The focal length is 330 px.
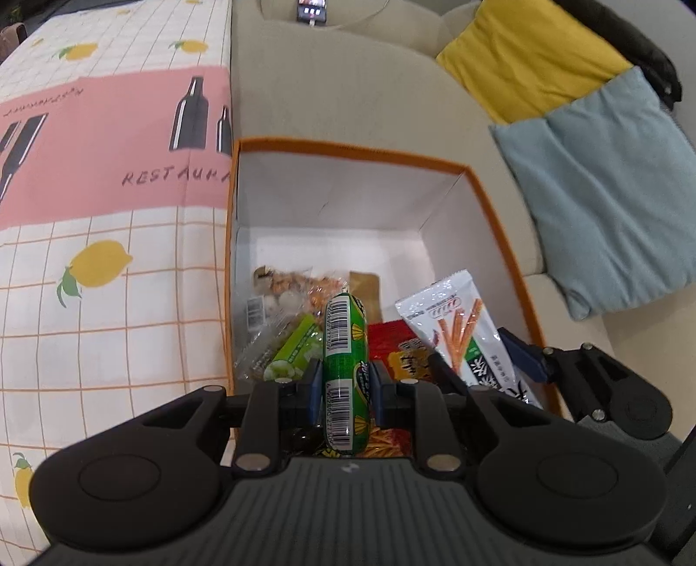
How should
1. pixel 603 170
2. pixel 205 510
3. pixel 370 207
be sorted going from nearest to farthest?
pixel 205 510, pixel 370 207, pixel 603 170

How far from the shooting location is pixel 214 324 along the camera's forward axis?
25.7cm

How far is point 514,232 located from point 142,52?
708 mm

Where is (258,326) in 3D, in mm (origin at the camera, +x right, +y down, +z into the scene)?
(-77, 29, 262)

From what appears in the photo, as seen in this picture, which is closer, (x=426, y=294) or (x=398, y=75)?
(x=426, y=294)

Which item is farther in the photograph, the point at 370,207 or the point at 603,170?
the point at 603,170

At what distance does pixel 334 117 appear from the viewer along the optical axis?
0.42m

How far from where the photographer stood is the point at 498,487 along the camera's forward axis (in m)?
0.05

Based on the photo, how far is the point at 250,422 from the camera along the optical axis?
0.08m

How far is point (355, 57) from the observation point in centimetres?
54.3

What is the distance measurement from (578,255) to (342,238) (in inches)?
14.62

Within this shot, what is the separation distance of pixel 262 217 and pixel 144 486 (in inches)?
11.23

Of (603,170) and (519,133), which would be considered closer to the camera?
(603,170)

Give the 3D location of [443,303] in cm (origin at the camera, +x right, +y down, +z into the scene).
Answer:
(6.3, 0.8, 21.5)

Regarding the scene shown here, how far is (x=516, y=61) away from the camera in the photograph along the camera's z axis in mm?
539

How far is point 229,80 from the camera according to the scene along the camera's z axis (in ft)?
1.27

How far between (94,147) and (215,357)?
299 mm

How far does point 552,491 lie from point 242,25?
0.81 meters

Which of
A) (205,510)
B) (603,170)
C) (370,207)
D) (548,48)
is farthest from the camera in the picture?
(548,48)

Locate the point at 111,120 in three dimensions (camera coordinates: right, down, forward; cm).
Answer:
(-30.9, -22.0, 28.8)

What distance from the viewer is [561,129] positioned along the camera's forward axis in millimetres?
471

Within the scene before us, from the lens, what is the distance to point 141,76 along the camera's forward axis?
33.3cm

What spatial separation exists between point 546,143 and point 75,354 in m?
0.75
